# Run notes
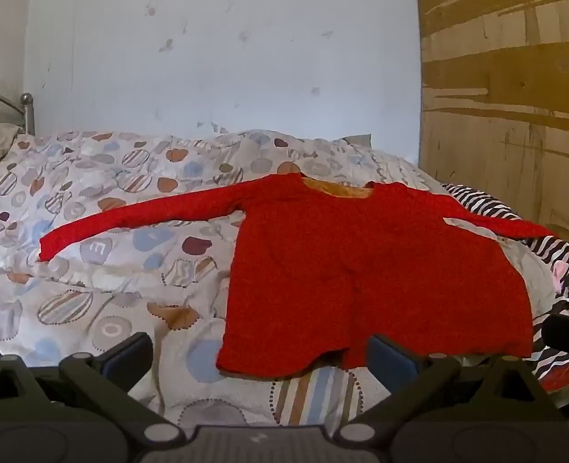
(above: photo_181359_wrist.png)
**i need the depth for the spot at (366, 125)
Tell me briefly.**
It's 171.0 cm away.

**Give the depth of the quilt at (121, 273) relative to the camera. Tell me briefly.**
Roughly 41.1 cm.

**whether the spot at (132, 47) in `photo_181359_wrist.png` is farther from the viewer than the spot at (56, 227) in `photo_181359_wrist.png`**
Yes.

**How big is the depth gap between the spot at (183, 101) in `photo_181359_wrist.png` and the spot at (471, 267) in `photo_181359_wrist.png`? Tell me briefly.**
125.9 cm, approximately.

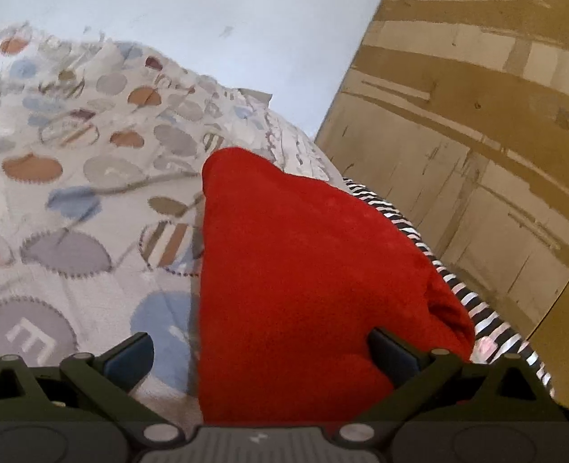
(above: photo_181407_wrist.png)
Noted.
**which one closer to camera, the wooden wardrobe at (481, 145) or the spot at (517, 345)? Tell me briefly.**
That's the spot at (517, 345).

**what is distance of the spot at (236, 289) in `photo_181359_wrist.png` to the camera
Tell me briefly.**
Roughly 36.1 cm from the viewpoint.

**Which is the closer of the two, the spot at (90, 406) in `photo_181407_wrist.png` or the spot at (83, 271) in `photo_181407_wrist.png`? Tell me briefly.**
The spot at (90, 406) in `photo_181407_wrist.png` sits closer.

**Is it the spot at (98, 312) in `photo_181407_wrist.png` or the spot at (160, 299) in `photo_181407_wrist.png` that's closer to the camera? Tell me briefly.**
The spot at (98, 312) in `photo_181407_wrist.png` is closest.

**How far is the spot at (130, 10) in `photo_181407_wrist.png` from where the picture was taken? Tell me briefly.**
About 107.8 cm.

